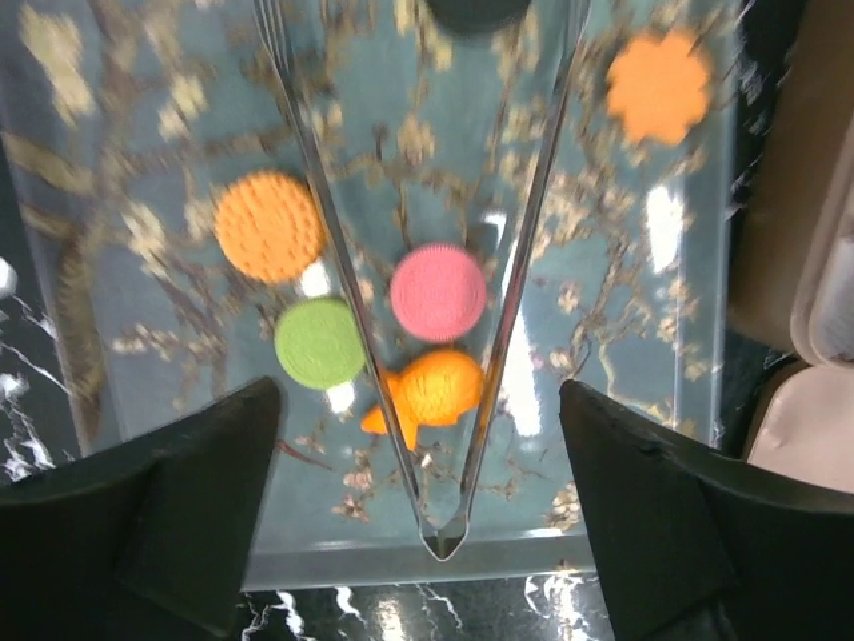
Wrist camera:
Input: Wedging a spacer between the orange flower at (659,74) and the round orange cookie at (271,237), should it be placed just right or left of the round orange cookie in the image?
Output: right
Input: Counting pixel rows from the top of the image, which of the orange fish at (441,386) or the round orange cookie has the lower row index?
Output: the round orange cookie
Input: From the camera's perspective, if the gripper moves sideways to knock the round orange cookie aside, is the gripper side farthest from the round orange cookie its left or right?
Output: right
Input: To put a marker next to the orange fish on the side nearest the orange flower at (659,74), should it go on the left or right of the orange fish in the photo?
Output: right
